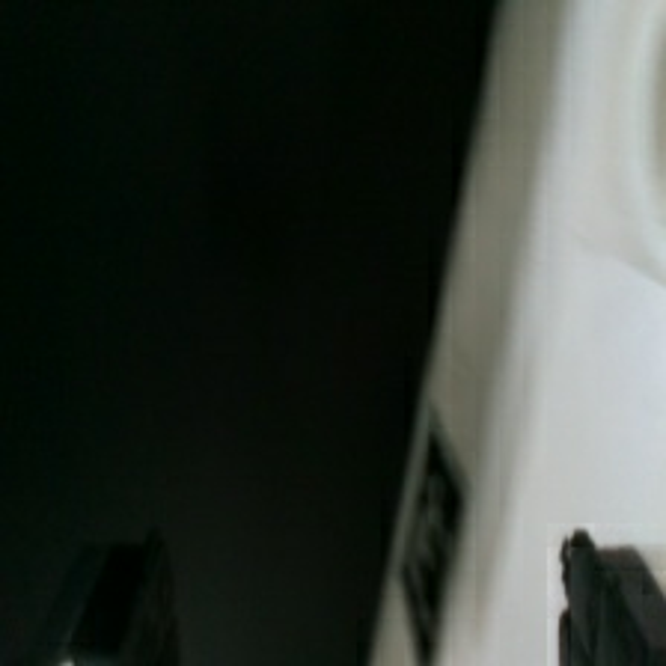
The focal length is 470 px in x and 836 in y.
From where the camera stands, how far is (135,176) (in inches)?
3.84

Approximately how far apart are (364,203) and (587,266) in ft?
0.162

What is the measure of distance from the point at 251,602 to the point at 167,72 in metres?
0.069

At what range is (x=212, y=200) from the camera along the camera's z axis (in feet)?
0.324

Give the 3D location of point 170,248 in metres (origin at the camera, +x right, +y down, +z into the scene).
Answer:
(-0.035, -0.009, 0.100)

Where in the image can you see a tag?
(435,530)

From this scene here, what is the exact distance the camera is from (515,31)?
0.310 feet

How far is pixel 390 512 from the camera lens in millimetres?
110

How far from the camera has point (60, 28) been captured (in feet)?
0.305

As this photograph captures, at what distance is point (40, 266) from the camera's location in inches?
3.92

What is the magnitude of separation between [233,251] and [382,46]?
0.128ft

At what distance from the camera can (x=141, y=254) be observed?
3.93 inches

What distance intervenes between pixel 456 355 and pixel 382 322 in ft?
0.055

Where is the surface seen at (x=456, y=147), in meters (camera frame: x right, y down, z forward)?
(0.025, -0.021, 0.098)

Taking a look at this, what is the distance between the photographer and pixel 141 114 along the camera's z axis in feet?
0.314
